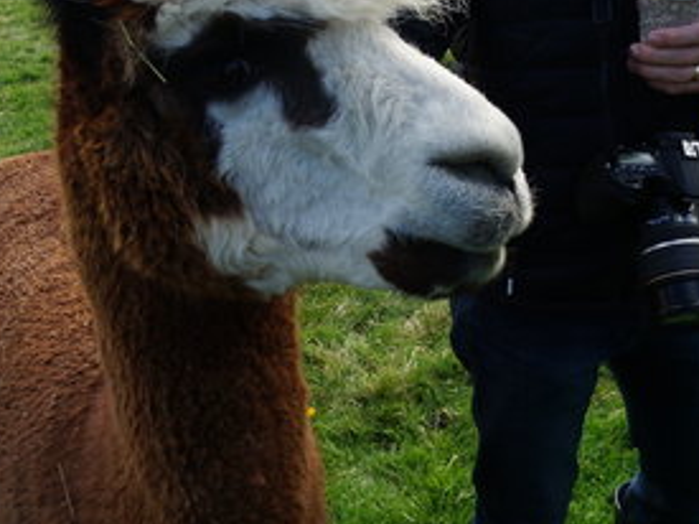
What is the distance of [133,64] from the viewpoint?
1367mm

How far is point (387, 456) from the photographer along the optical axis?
3.50m

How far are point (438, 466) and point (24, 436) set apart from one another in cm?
167

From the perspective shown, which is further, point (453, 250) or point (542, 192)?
point (542, 192)

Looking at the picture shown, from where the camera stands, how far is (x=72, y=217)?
163cm

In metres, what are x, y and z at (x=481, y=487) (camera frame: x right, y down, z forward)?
(0.30, 0.53, 2.18)

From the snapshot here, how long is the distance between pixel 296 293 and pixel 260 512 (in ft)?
1.38

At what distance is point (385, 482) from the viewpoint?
338 centimetres

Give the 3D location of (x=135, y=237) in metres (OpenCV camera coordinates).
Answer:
(-0.36, -0.04, 1.45)

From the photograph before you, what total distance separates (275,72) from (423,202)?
31 cm

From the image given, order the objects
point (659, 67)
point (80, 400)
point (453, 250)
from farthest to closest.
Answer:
1. point (80, 400)
2. point (659, 67)
3. point (453, 250)

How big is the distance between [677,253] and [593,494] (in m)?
1.85

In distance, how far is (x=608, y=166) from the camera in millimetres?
1705

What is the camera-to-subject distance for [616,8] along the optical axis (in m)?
1.76

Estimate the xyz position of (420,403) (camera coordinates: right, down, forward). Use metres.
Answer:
(0.28, 0.58, 3.79)

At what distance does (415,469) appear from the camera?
11.2ft

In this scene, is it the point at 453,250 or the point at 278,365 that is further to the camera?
the point at 278,365

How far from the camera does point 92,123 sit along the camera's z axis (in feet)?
4.86

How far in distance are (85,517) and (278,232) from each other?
2.86ft

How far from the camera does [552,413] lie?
198cm

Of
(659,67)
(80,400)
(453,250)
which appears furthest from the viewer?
(80,400)

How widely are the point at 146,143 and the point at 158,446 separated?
589 millimetres
